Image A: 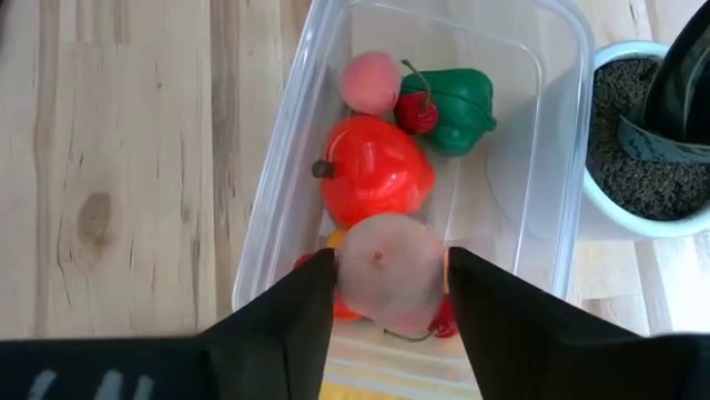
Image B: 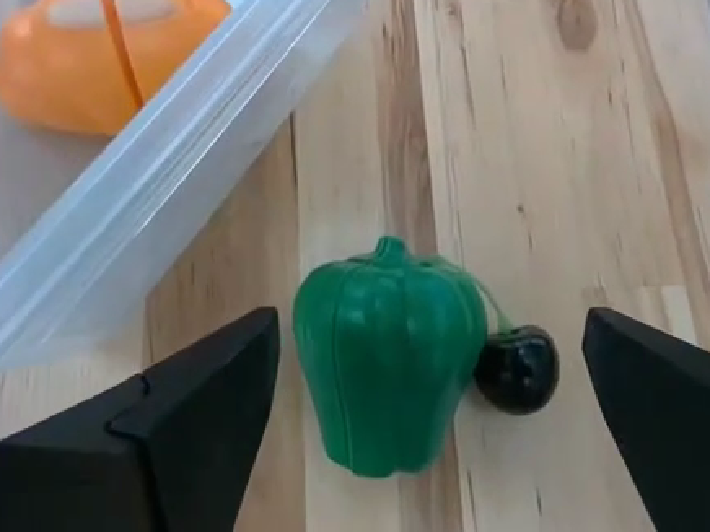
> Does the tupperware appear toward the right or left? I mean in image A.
Right.
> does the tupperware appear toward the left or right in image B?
Left.
